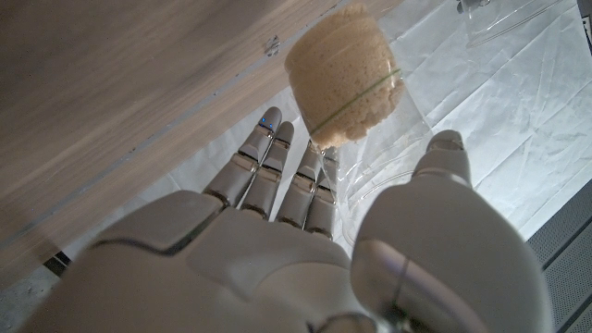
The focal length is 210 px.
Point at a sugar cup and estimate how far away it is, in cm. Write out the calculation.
Location: (351, 83)
Opposite edges: (311, 137), (414, 103)
Size in the image = √((414 − 311)² + (137 − 103)²) = 108 px
Real size ≈ 5.6 cm
Distance = focal length × real size ÷ size in the image = 210 × 5.6 ÷ 108 = 10.9 cm
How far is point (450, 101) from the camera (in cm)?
60.3
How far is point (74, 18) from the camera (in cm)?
7.9
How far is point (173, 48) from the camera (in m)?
0.129
